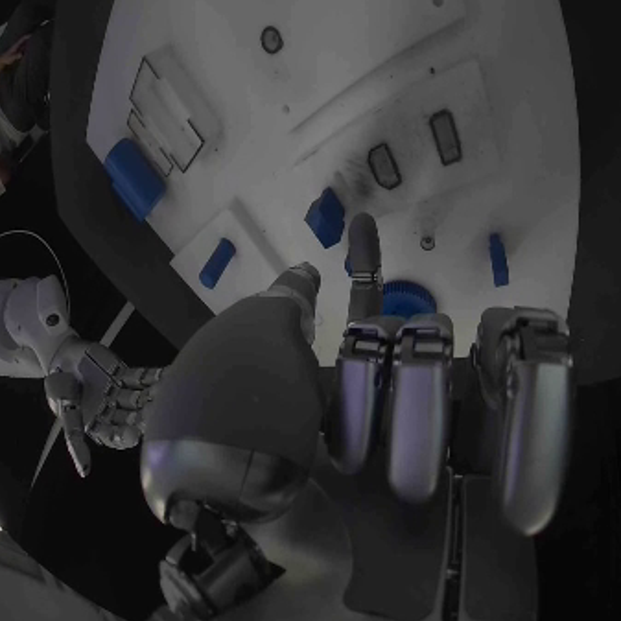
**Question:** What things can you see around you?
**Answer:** I can see several blue parts on a white table with dark-outlined cutouts, a large robotic hand up close, and another robotic hand on the left.

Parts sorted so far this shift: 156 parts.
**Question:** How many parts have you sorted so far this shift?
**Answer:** 156 parts

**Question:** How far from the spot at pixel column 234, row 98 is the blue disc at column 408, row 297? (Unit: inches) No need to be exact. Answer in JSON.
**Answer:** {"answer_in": 7}

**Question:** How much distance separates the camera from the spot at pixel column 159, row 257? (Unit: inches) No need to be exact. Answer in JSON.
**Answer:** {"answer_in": 13}

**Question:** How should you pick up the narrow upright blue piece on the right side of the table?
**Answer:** Pinch it gently by its long sides.

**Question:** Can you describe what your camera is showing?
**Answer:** A dark, grey-and-metal robotic hand reaches over a pale work surface scattered with blue pieces and dark-rimmed recesses, while a second robotic hand rests at the left.

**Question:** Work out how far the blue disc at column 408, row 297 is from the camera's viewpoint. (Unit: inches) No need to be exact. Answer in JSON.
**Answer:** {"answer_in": 7}

